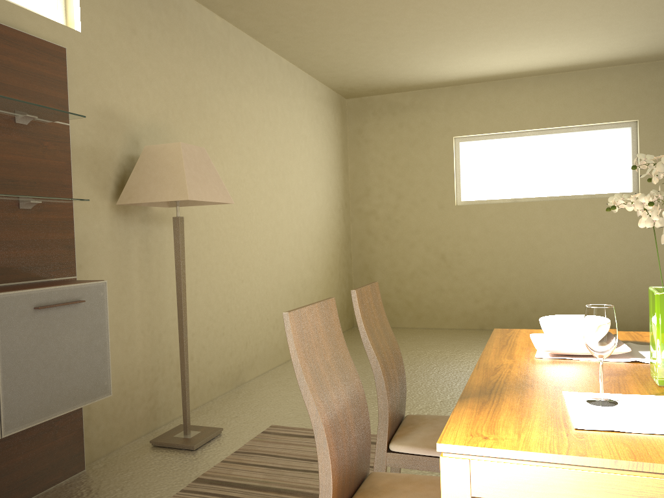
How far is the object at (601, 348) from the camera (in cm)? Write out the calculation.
Edges: (600, 303), (600, 406)
Real size ≈ 24.3 cm
Size in the image = 406 − 303 = 103 px
Focal length ≈ 580 px
Distance from the camera = focal length × real size / size in the image = 580 × 24.3 / 103 = 136.8 cm
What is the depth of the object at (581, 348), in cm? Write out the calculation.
Edges: (532, 341), (630, 350)
Real size ≈ 33.4 cm
Size in the image = √((630 − 532)² + (350 − 341)²) = 98 px
Distance from the camera = focal length × real size / size in the image = 580 × 33.4 / 98 = 197.7 cm
